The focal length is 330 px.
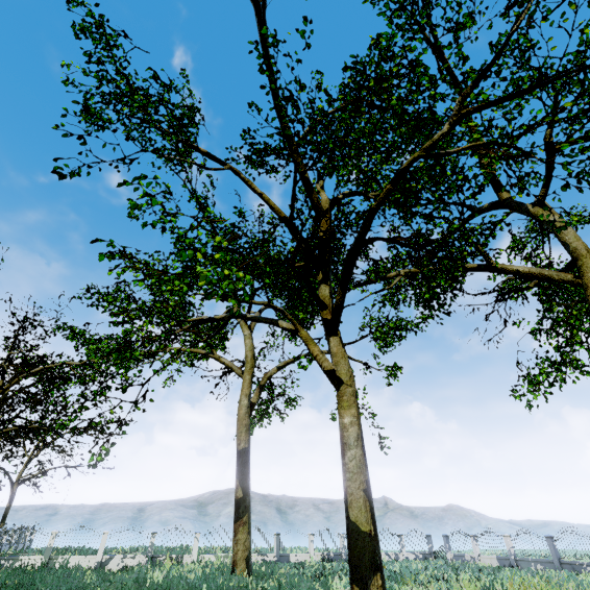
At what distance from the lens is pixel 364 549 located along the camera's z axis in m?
7.40

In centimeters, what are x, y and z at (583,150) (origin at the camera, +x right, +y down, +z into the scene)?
(713, -358, 828)

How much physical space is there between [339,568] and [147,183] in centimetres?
2794

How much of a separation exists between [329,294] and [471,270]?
772 cm

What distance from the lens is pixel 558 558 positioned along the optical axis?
74.3ft

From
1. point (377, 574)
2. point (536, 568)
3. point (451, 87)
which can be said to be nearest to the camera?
point (377, 574)

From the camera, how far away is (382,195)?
10276 millimetres

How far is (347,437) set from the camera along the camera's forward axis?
9.07 meters

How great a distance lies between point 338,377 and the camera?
1032 centimetres

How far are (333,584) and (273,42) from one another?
23.3 metres

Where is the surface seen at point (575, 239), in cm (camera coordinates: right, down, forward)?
(1058, -211, 1266)

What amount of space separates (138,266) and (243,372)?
59.2 feet

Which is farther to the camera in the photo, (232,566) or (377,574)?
(232,566)

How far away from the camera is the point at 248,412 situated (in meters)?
23.3

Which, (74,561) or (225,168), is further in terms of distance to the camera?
(74,561)

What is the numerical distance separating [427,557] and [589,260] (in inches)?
1267

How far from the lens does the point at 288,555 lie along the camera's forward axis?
89.6 ft

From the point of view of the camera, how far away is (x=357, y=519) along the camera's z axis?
308 inches

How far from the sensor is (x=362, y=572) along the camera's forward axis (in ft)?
23.5

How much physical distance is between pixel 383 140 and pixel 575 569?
2889cm

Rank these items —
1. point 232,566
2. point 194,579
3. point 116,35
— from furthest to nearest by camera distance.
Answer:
point 232,566, point 194,579, point 116,35

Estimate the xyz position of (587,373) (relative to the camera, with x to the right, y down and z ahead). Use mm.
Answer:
(15333, 4117, 17747)

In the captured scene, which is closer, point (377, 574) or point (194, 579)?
point (377, 574)
